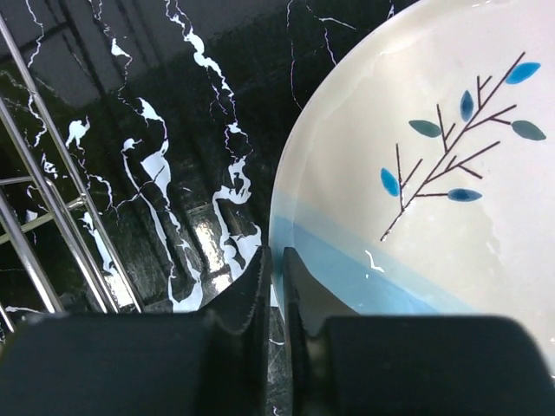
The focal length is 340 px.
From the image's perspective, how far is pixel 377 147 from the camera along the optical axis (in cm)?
14.2

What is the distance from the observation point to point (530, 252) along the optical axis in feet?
0.459

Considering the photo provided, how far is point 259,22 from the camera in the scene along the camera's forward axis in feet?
0.520

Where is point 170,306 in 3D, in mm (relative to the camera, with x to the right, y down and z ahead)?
(-60, 51, 184)

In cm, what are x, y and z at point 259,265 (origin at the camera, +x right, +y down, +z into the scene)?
(-0.8, 1.9, 12.1)

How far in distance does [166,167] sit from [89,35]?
7.6 cm

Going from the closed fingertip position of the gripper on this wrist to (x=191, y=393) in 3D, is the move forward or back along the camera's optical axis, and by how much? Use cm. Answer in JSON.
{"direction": "back", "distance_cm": 11.1}

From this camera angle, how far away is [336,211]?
0.487 feet

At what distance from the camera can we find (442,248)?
0.145 metres

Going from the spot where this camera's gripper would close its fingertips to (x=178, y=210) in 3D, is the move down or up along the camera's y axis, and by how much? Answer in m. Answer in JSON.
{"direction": "up", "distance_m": 0.020}

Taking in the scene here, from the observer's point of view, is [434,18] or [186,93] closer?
[434,18]

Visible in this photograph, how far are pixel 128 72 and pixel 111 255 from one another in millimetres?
96

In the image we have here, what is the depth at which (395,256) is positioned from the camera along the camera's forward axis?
14.9 centimetres

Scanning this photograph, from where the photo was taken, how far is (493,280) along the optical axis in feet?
0.474

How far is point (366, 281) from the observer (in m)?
0.152

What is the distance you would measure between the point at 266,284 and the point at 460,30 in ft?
0.403

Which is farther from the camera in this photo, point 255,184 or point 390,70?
point 255,184

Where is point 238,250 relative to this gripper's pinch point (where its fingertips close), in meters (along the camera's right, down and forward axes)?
(-0.020, 0.001, 0.026)

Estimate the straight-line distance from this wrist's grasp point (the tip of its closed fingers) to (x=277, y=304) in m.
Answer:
0.038

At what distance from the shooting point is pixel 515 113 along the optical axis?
133 mm

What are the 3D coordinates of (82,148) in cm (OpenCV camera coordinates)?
(-10.5, -3.3, 17.8)

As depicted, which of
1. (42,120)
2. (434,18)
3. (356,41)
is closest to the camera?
(434,18)

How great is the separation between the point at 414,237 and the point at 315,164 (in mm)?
53

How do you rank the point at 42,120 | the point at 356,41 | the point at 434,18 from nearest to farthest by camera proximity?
1. the point at 434,18
2. the point at 356,41
3. the point at 42,120

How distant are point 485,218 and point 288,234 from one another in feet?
0.273

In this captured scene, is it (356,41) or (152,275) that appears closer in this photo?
(356,41)

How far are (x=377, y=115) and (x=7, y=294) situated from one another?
225mm
